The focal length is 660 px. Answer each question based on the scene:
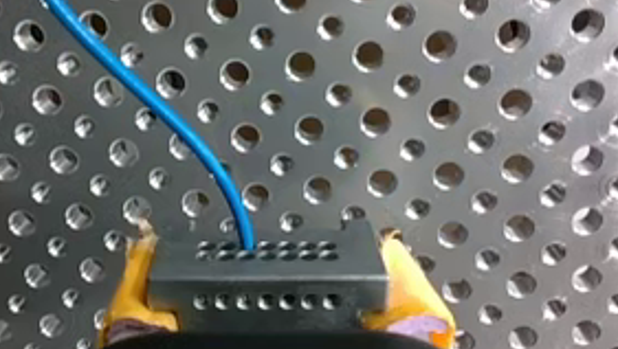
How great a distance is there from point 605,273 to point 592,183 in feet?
0.105

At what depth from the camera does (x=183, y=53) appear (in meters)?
0.197

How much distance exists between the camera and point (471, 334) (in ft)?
0.752

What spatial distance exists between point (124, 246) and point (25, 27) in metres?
0.077

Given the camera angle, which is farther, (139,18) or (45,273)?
(45,273)

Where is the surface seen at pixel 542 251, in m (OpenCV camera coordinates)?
(0.074, 0.024, 0.218)

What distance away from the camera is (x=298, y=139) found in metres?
0.206

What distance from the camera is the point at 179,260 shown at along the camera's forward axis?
0.379ft

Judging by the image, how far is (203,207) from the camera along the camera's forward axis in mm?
217

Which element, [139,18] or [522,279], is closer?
[139,18]

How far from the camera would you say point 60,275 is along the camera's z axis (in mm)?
224

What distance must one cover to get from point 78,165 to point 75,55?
3.6 cm

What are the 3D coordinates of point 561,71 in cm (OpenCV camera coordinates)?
(7.3, -3.0, 19.8)

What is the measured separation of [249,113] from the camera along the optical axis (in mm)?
203

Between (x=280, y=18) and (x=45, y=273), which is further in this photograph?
(x=45, y=273)

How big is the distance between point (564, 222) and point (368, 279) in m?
0.123

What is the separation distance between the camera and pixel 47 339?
23.4 centimetres
